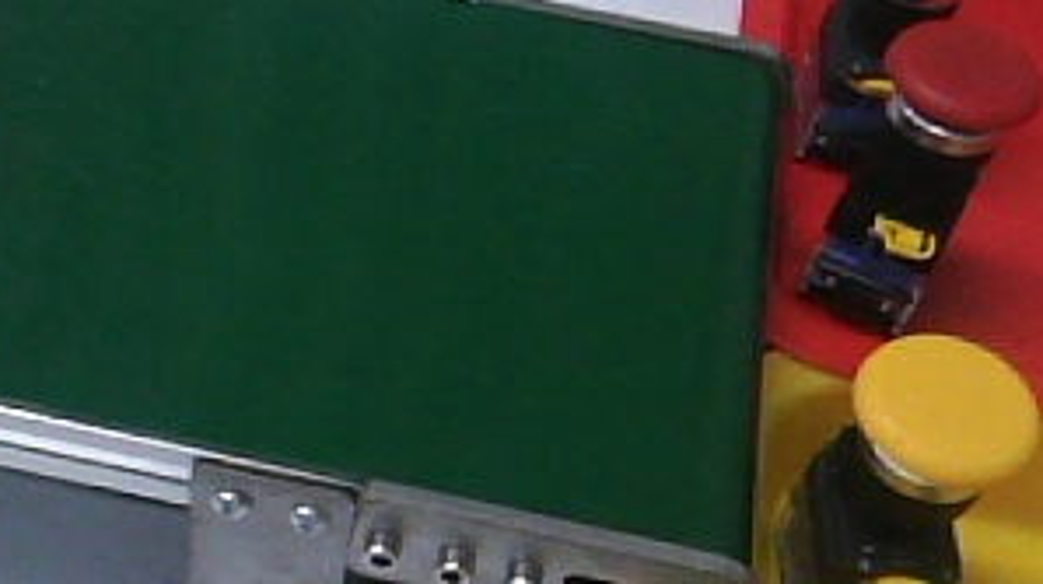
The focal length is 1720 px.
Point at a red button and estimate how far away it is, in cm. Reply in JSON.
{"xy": [967, 78], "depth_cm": 40.6}
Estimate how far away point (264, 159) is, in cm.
38.0
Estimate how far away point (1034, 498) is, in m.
0.42
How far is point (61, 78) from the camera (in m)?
0.39
